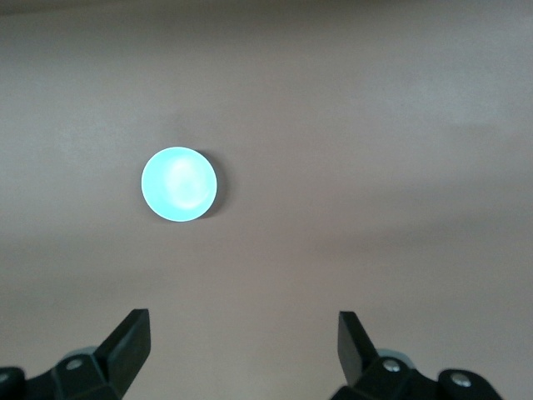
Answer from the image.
1. In this image, is the blue bowl seen at (179, 184) narrower than 0.27 meters? (Y/N)
Y
2. What is the depth value of the blue bowl seen at (179, 184)? Report lengths in m. Round it.
0.55 meters, roughly.
